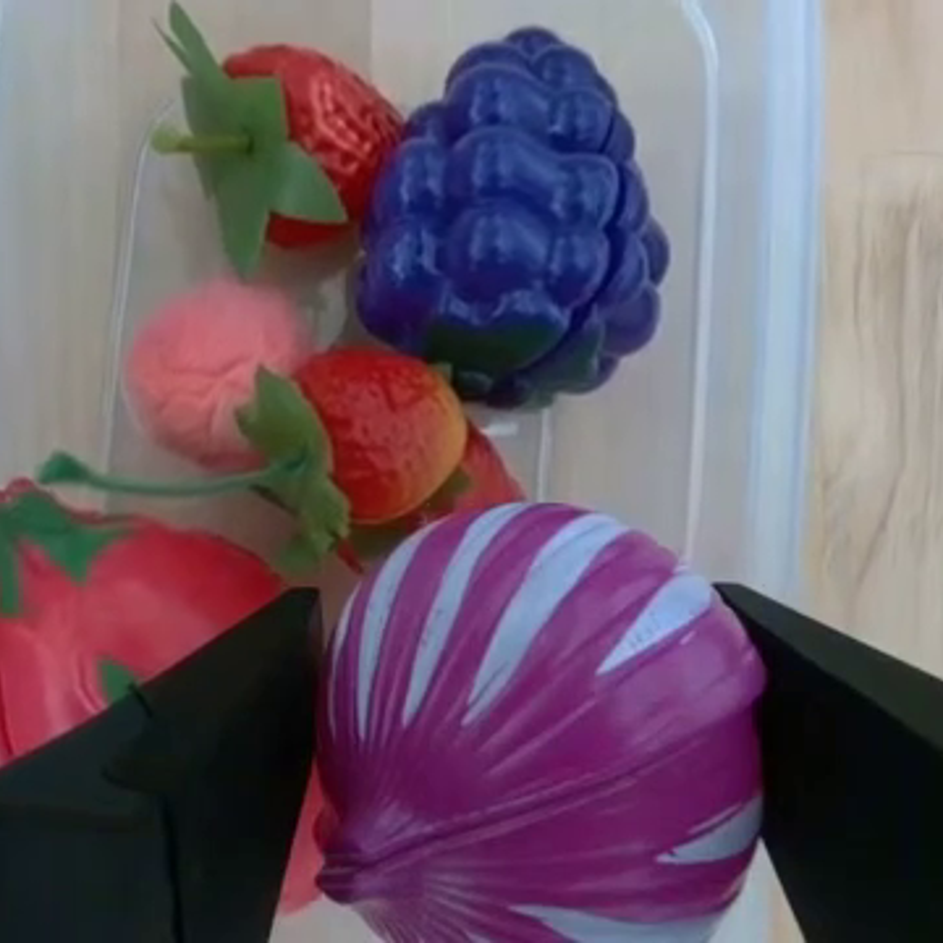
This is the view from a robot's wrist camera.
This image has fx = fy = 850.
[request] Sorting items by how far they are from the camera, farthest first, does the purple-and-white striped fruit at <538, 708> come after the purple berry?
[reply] yes
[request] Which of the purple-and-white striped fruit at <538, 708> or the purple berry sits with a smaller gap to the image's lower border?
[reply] the purple-and-white striped fruit
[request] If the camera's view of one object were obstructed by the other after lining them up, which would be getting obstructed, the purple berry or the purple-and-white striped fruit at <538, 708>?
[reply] the purple berry
